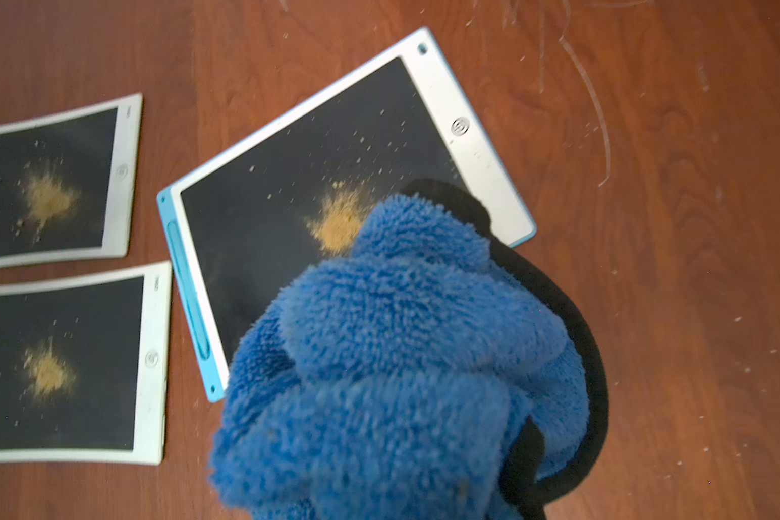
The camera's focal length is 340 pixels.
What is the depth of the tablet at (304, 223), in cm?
28.0
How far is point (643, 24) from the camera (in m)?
0.26
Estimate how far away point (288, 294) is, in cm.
6.5
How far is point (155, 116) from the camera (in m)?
0.33
